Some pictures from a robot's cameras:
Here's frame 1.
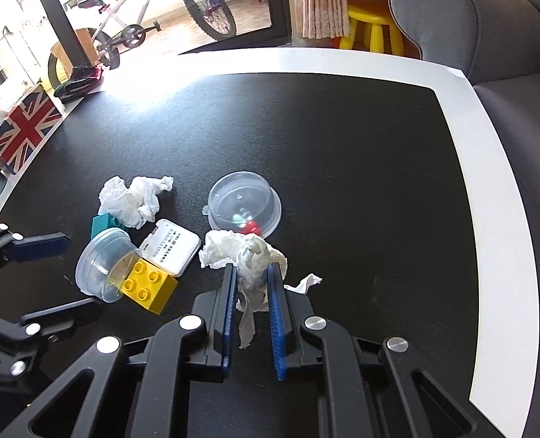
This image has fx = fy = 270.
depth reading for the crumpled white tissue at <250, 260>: 0.118 m.
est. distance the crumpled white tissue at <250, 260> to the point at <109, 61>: 1.698 m.
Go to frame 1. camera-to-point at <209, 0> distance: 1.197 m.
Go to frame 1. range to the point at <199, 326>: 0.077 m.
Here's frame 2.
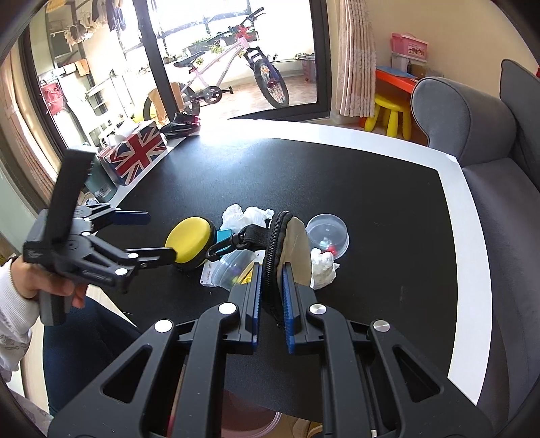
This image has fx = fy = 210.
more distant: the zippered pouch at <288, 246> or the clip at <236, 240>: The clip.
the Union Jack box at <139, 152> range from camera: 0.435 m.
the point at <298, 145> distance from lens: 0.412 m.
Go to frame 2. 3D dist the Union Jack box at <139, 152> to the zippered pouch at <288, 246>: 0.495 m.
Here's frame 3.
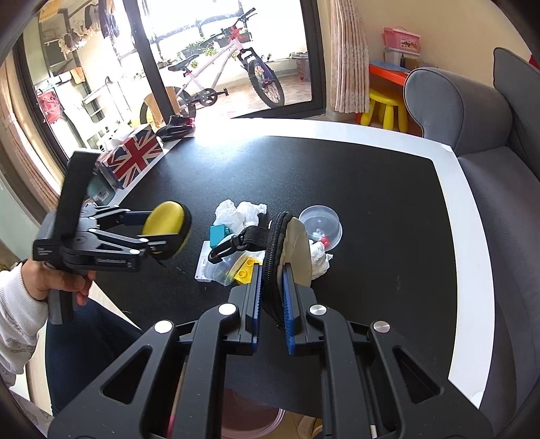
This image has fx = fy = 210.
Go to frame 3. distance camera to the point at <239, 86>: 1.445 m.
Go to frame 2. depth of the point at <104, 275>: 0.120 m.
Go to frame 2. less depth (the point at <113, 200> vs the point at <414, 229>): The point at <414, 229>.
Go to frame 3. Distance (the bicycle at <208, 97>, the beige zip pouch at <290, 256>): 1.635 m.
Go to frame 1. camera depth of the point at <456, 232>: 0.187 m.
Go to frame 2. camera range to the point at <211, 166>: 0.409 m.
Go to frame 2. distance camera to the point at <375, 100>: 1.020 m.
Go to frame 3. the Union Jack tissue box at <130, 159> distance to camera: 0.425 m.
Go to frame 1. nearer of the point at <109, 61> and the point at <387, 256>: The point at <387, 256>.
